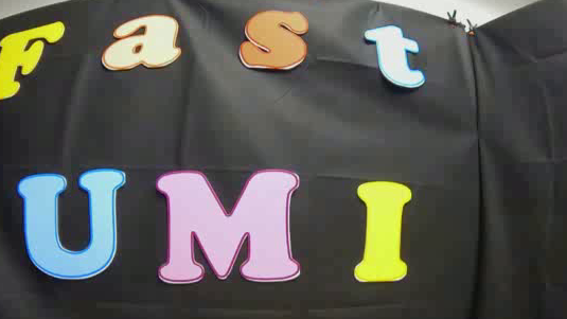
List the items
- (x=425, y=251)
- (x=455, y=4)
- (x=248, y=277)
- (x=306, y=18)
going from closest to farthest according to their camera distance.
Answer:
(x=248, y=277) → (x=425, y=251) → (x=306, y=18) → (x=455, y=4)

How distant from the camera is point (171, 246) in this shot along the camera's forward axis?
0.744 meters

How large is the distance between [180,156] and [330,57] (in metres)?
0.530

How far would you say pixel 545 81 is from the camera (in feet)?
2.585

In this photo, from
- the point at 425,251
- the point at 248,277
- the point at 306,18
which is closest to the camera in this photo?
the point at 248,277

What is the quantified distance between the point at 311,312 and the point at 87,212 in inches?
25.00

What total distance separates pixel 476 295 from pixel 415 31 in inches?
41.19

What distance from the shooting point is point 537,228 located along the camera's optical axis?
0.730 metres

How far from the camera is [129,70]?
2.729ft

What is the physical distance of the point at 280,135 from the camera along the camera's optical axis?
2.826 ft

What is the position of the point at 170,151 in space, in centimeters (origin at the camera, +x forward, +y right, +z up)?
(80.2, -27.8, 3.3)

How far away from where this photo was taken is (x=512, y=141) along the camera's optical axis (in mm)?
879

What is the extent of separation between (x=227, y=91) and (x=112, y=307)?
68.4cm

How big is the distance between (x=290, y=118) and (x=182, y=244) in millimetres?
449

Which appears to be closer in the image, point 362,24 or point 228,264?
point 228,264

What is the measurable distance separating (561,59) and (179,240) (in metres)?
1.245

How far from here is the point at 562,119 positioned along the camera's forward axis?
2.370ft

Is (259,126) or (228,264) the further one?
(259,126)

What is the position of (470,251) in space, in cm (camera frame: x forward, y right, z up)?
(88.7, 57.7, -29.8)

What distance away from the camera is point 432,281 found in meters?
0.837

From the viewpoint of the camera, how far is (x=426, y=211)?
2.911 ft

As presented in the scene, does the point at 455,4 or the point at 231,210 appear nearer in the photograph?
the point at 231,210

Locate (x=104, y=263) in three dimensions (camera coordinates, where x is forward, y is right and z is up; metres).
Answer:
(0.702, -0.445, -0.259)
